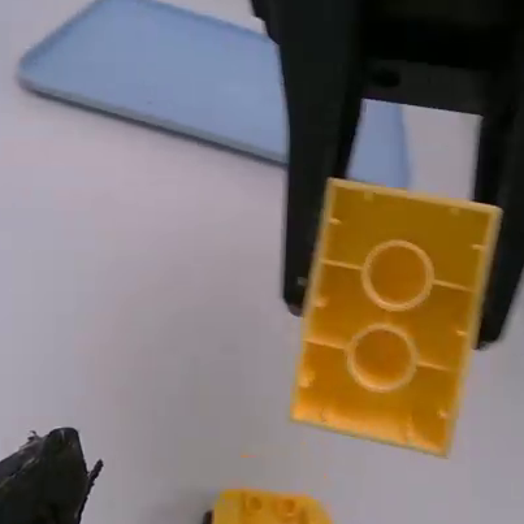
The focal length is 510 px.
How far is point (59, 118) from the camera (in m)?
0.426
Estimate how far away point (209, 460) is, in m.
0.267
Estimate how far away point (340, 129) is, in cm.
9.7
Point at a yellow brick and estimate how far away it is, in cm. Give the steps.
Location: (394, 316)
Edge pixels: (369, 437), (414, 194)
Size in the image = sqrt((414 - 369)^2 + (437 - 194)^2) = 247 px
Real size ≈ 4.6 cm
Distance = focal length * real size / size in the image = 510 * 4.6 / 247 = 9.5 cm
